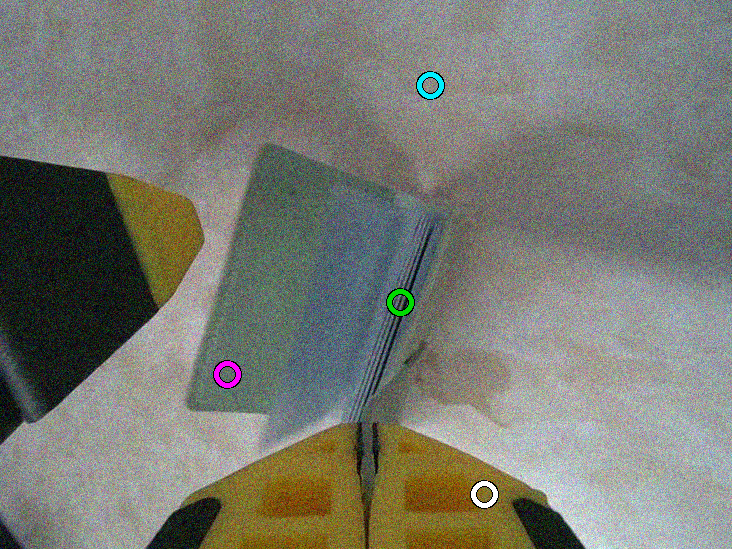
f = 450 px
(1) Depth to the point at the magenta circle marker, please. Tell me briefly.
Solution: Looks like 16.9 cm.
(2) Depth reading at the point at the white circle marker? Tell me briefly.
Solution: Close to 6.4 cm.
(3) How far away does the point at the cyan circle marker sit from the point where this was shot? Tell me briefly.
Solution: 19.0 cm or so.
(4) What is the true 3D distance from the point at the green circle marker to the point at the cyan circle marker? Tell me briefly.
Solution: Straight line: 9.3 cm.
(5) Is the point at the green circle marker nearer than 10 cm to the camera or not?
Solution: Nope
